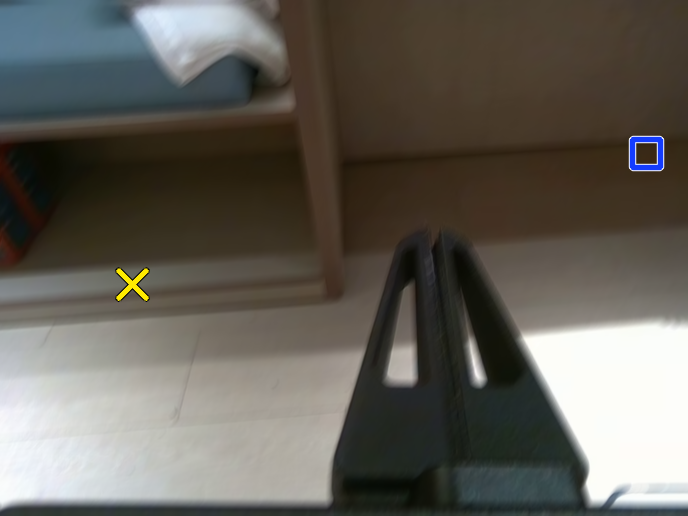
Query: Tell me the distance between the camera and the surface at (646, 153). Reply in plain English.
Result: Its depth is about 126.4 cm.
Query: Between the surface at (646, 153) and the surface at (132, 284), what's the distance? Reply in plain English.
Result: Approximately 137.6 cm.
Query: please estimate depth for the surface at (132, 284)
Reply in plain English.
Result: I'd say 97.4 cm.
